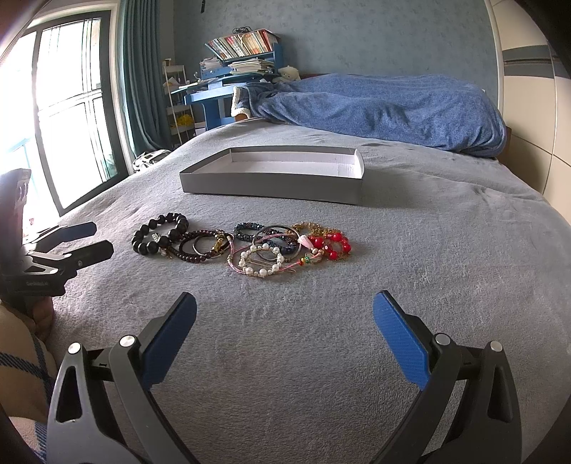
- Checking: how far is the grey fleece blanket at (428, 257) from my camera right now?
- approx. 186 millimetres
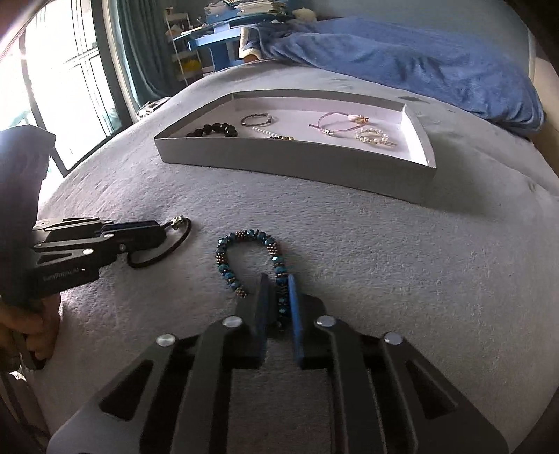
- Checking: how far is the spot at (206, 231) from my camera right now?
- approx. 153 millimetres
